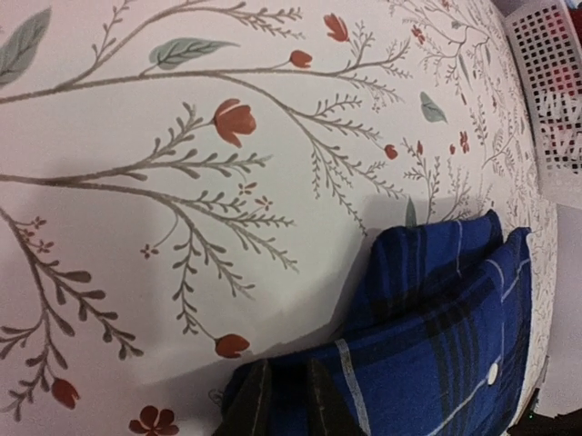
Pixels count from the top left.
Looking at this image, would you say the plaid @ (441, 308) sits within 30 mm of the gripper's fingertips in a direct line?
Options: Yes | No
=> No
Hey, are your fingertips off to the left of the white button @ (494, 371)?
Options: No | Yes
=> Yes
